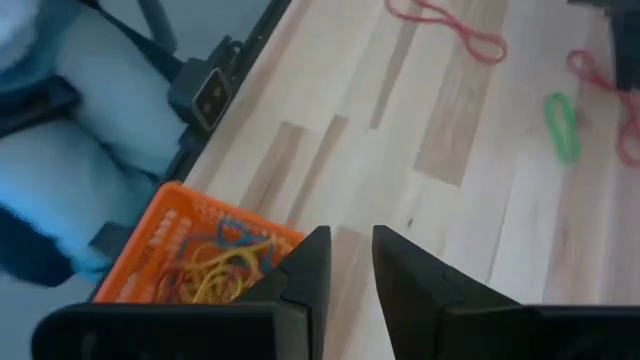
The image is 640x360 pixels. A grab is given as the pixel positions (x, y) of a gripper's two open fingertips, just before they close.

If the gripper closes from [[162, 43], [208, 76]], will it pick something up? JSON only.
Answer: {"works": false, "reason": "finger_hits_object"}

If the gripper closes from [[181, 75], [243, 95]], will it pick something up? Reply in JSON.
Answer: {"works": true}

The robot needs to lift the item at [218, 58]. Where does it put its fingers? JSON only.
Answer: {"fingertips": [[159, 101], [253, 71]]}

